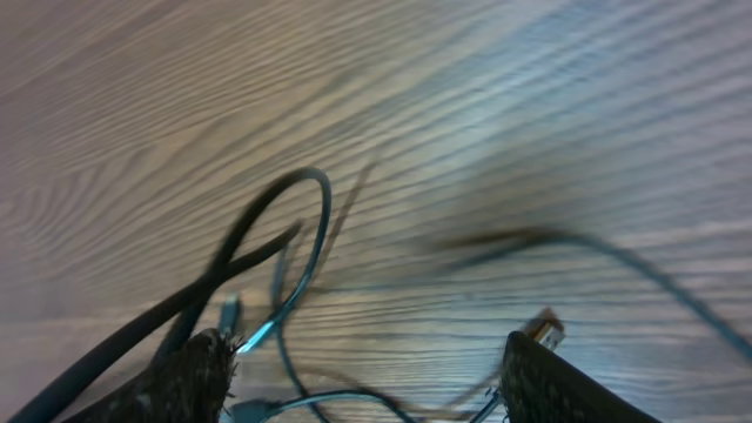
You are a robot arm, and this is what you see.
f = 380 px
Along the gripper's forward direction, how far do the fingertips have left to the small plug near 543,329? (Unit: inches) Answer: 3.3 in
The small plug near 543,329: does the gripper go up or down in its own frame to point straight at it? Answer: down
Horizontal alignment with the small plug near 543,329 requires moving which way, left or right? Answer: right
